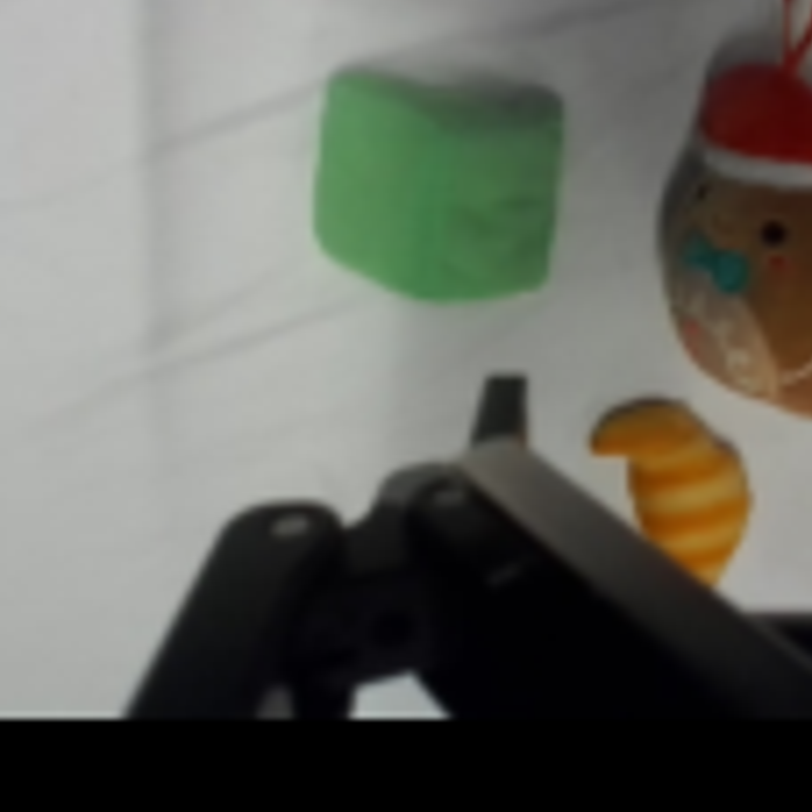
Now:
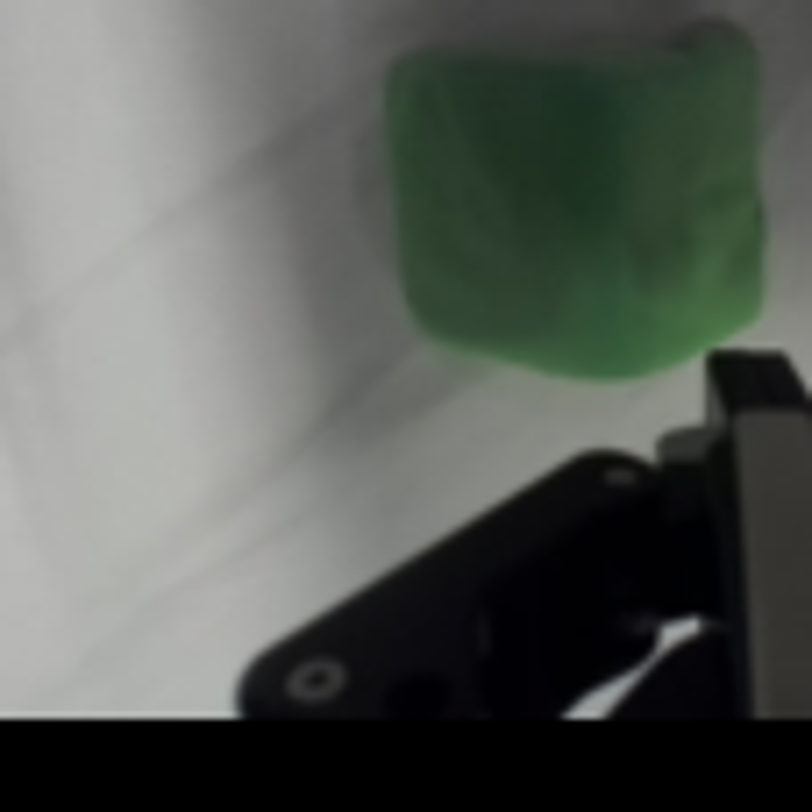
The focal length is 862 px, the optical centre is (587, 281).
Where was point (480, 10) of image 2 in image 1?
[396, 54]
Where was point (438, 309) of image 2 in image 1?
[329, 232]
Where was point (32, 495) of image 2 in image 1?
[53, 291]
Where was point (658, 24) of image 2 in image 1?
[507, 87]
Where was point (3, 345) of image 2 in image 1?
[57, 193]
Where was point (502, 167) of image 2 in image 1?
[381, 154]
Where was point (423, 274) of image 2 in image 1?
[325, 208]
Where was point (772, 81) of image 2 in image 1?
[576, 138]
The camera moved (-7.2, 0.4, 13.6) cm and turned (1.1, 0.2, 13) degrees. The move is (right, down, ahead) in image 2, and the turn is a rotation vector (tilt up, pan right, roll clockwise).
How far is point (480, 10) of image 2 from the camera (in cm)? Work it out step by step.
Match in image 1: (396, 54)
Lens distortion: small
With the camera's turn undone = (396, 54) rotated by (-1.1, -0.2, -13) degrees = (350, 120)
Parallax in x = 350 − 480 = -130 px
Pixels from centre = 350 − 587 = -237 px
Depth = (focal length × move right − pixels from centre × move ahead) / parallax = (862 × (-7.2) − (-237) × 13.6) / (-130) = (-6206.4 − (-3223.2)) / (-130) = -2983.2 / (-130) = 22.9 cm
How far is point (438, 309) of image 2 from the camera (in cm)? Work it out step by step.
Match in image 1: (329, 232)
Lens distortion: small
With the camera's turn undone = (329, 232) rotated by (-1.1, -0.2, -13) degrees = (323, 308)
Parallax in x = 323 − 438 = -115 px
Pixels from centre = 323 − 587 = -264 px
Depth = (focal length × move right − pixels from centre × move ahead) / parallax = (862 × (-7.2) − (-264) × 13.6) / (-115) = (-6206.4 − (-3590.4)) / (-115) = -2616 / (-115) = 22.7 cm
